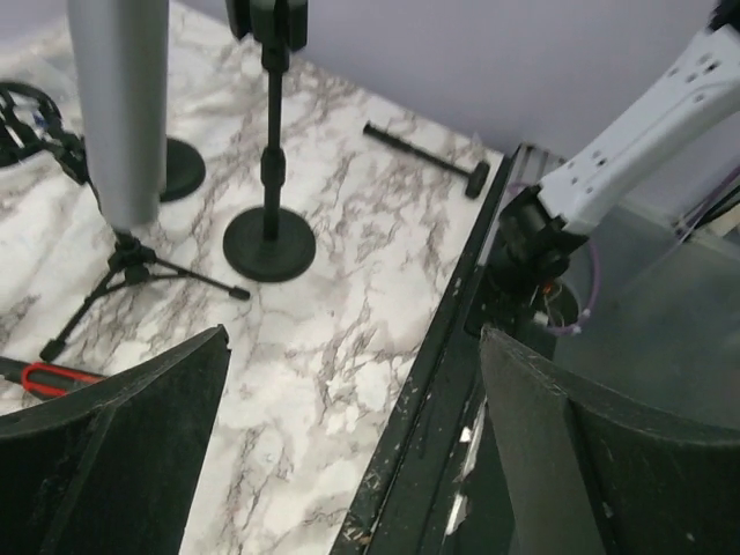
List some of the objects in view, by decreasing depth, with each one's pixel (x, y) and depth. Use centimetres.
- black tripod: [269, 242], 53.8 cm
- black camera stand: [130, 261], 43.5 cm
- black tripod: [130, 257], 43.2 cm
- red and black tool: [44, 380], 40.3 cm

